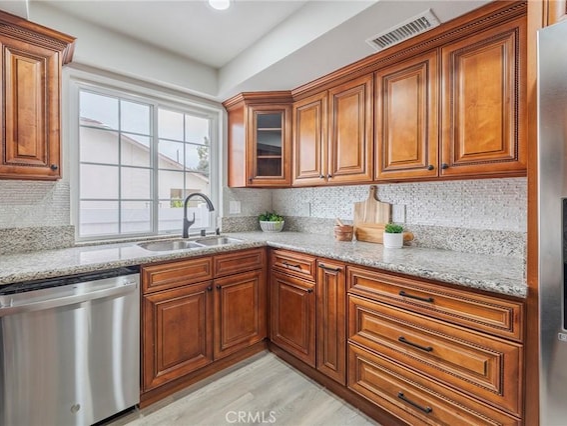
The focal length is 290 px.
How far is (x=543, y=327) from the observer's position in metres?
1.11

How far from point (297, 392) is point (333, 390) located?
25 cm

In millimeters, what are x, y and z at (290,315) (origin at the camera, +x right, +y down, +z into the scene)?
(54, 800, 2254)

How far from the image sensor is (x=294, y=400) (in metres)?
1.90

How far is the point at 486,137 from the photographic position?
162cm

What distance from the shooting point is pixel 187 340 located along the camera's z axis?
6.42 ft

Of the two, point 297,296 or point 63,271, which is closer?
point 63,271

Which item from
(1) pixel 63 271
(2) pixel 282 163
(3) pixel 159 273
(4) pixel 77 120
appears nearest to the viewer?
(1) pixel 63 271

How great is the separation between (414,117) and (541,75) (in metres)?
0.83

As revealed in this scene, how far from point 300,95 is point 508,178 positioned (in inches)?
66.7

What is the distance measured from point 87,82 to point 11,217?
114cm

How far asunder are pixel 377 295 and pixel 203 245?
4.72 feet

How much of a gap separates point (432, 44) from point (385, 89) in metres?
0.35

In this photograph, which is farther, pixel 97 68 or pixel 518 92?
pixel 97 68

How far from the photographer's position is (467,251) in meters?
1.98

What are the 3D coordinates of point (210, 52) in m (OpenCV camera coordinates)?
(-0.64, -1.40, 2.48)

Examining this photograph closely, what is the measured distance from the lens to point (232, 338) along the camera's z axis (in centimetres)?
221

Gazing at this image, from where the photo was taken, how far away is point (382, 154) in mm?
2063

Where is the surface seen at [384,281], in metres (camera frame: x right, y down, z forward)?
(0.57, 0.39, 1.66)

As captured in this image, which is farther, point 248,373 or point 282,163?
point 282,163

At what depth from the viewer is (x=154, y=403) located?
71.7 inches

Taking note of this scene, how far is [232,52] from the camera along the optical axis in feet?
8.15

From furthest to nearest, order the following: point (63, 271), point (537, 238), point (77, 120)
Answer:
point (77, 120)
point (63, 271)
point (537, 238)
